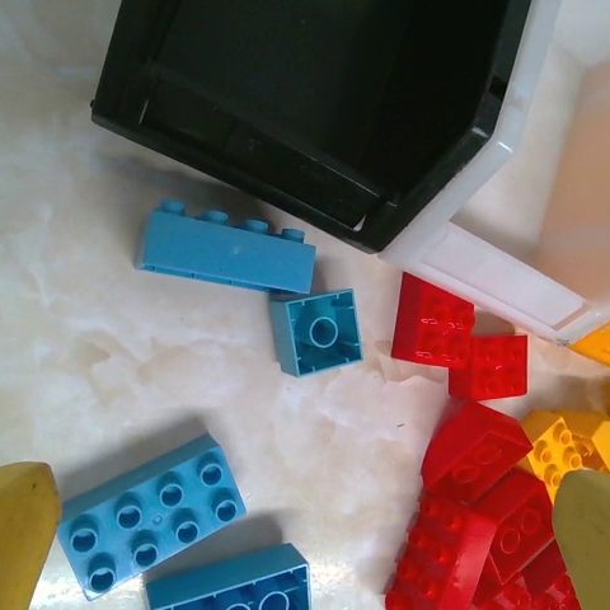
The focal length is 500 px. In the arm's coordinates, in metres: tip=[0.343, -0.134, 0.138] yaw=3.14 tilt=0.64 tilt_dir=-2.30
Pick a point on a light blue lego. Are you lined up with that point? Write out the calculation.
Light blue lego: pixel (128, 524)
Where the gripper would land if lowered vertically: (173, 394)
Error right in the image ≈ -0.019 m
Error up in the image ≈ -0.044 m
Image right, in the arm's axes = (cos(yaw), sin(yaw)) = (cos(3.14), sin(3.14)) = (-1.000, 0.002)
Image up, in the arm's axes = (-sin(yaw), cos(yaw)) = (-0.002, -1.000)
Move = error right · image right + error up · image up = -0.019 · (-1.000, 0.002) + (-0.044) · (-0.002, -1.000) = (0.019, 0.044) m
Target = tip + move = (0.343, -0.134) + (0.019, 0.044) = (0.362, -0.090) m
Length of the move = √(0.019² + 0.044²) = 0.048 m
Lined up (within 0.02 m)? 0.048 ≥ 0.02, so no
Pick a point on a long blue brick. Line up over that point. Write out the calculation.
Long blue brick: pixel (202, 248)
Where the gripper would land if lowered vertically: (173, 394)
Error right in the image ≈ 0.004 m
Error up in the image ≈ 0.056 m
Image right, in the arm's axes = (cos(yaw), sin(yaw)) = (cos(3.14), sin(3.14)) = (-1.000, 0.002)
Image up, in the arm's axes = (-sin(yaw), cos(yaw)) = (-0.002, -1.000)
Move = error right · image right + error up · image up = 0.004 · (-1.000, 0.002) + 0.056 · (-0.002, -1.000) = (-0.004, -0.056) m
Target = tip + move = (0.343, -0.134) + (-0.004, -0.056) = (0.339, -0.190) m
Length of the move = √((-0.004)² + (-0.056)²) = 0.056 m
Already lined up (within 0.02 m)? 0.056 ≥ 0.02, so no
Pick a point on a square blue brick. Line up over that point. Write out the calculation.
Square blue brick: pixel (315, 327)
Where the gripper would land if lowered vertically: (173, 394)
Error right in the image ≈ 0.058 m
Error up in the image ≈ 0.027 m
Image right, in the arm's axes = (cos(yaw), sin(yaw)) = (cos(3.14), sin(3.14)) = (-1.000, 0.002)
Image up, in the arm's axes = (-sin(yaw), cos(yaw)) = (-0.002, -1.000)
Move = error right · image right + error up · image up = 0.058 · (-1.000, 0.002) + 0.027 · (-0.002, -1.000) = (-0.058, -0.027) m
Target = tip + move = (0.343, -0.134) + (-0.058, -0.027) = (0.285, -0.161) m
Length of the move = √((-0.058)² + (-0.027)²) = 0.064 m
Already lined up (within 0.02 m)? 0.064 ≥ 0.02, so no
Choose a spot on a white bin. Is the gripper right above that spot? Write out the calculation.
White bin: pixel (586, 223)
Where the gripper would land if lowered vertically: (173, 394)
Error right in the image ≈ 0.207 m
Error up in the image ≈ 0.081 m
Image right, in the arm's axes = (cos(yaw), sin(yaw)) = (cos(3.14), sin(3.14)) = (-1.000, 0.002)
Image up, in the arm's axes = (-sin(yaw), cos(yaw)) = (-0.002, -1.000)
Move = error right · image right + error up · image up = 0.207 · (-1.000, 0.002) + 0.081 · (-0.002, -1.000) = (-0.207, -0.081) m
Target = tip + move = (0.343, -0.134) + (-0.207, -0.081) = (0.136, -0.215) m
Length of the move = √((-0.207)² + (-0.081)²) = 0.222 m
Lined up (within 0.02 m)? 0.222 ≥ 0.02, so no
